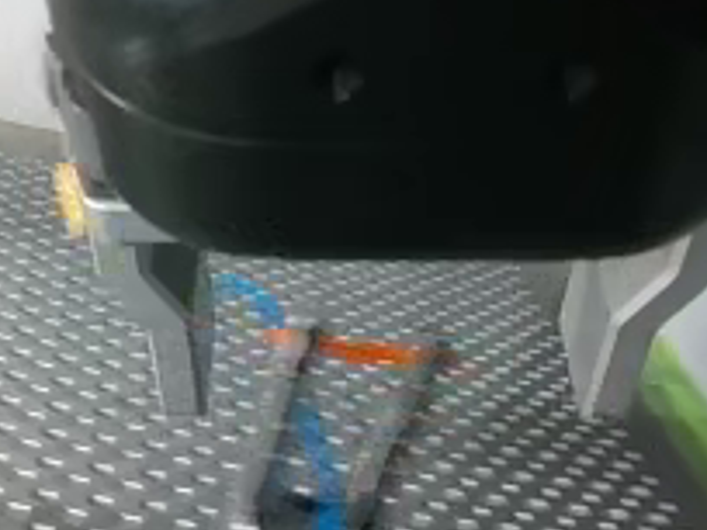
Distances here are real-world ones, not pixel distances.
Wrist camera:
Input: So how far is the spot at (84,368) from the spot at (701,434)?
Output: Looks like 327 millimeters.
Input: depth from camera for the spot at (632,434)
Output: 546 millimeters, roughly.
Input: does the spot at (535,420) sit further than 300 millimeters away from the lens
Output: yes
